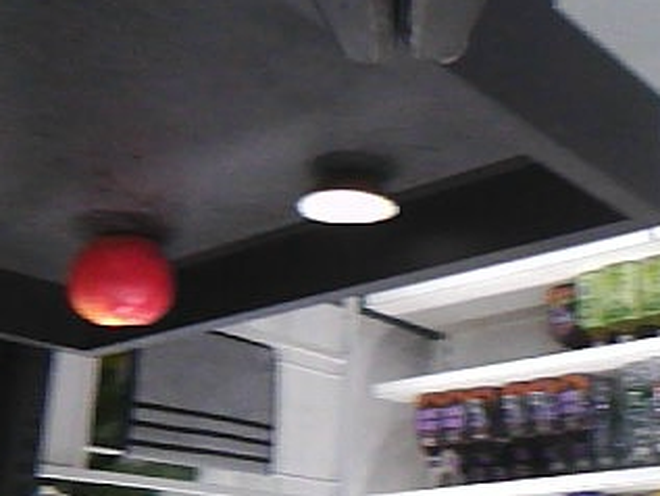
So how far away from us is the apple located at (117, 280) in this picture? 986 mm
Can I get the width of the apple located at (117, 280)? 100 mm
